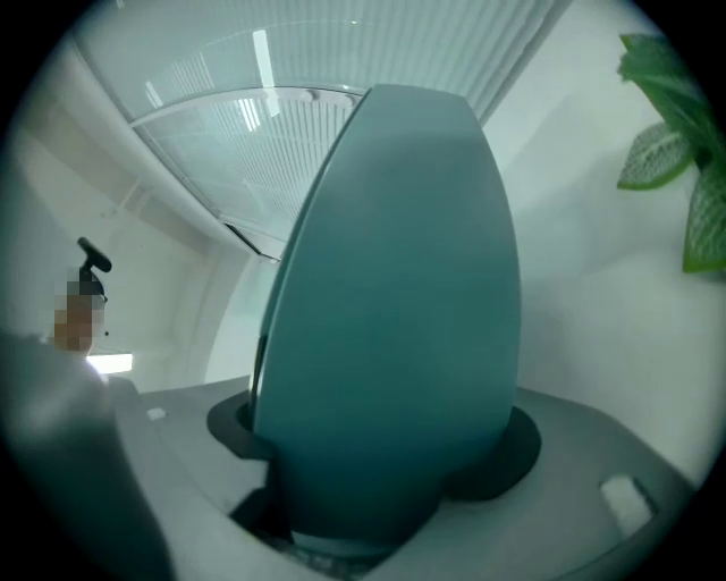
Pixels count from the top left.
For the spot at pixel 273,196 and the spot at pixel 339,128, whose distance to the camera is larger?
Answer:
The spot at pixel 273,196
Camera-to-spot at pixel 217,296 range? Answer in m.
Answer:
1.91 metres
Measure how far the spot at pixel 217,296 and the spot at pixel 209,304 are from each other. Answer in m.
Answer:
0.18 metres
